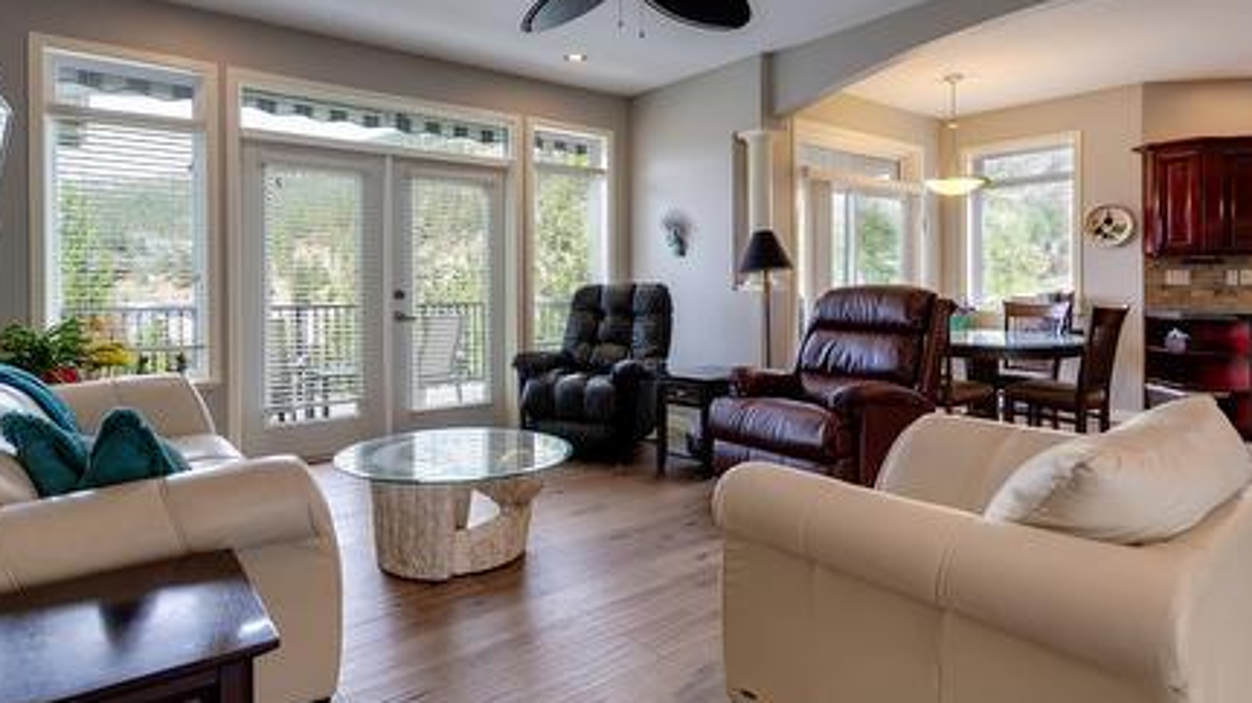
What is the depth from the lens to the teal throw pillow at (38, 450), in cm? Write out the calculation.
Edges: (4, 438), (82, 438)
Real size across the line of sight: about 17.3 cm
Size in pixels = 82 - 4 = 78 px
Focal length: about 730 px
Distance = focal length * real size / size in pixels = 730 * 17.3 / 78 = 161.9 cm
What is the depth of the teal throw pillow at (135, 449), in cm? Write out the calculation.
Edges: (86, 465), (189, 465)
Real size across the line of sight: about 22.7 cm
Size in pixels = 189 - 86 = 103 px
Distance = focal length * real size / size in pixels = 730 * 22.7 / 103 = 160.9 cm
